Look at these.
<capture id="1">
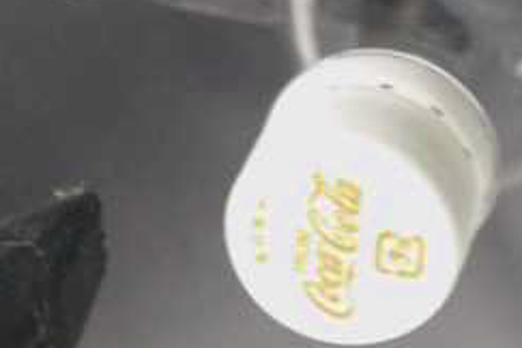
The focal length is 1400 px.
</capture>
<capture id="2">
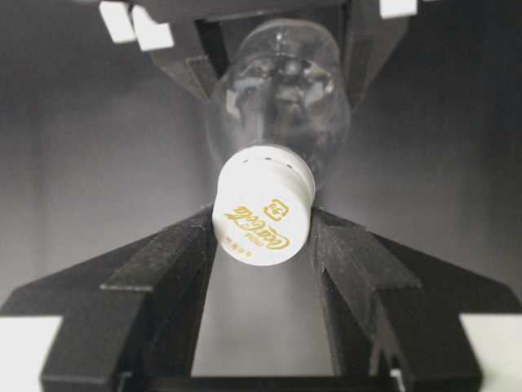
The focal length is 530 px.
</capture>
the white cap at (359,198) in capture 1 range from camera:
174 mm
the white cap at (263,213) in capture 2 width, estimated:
29 mm
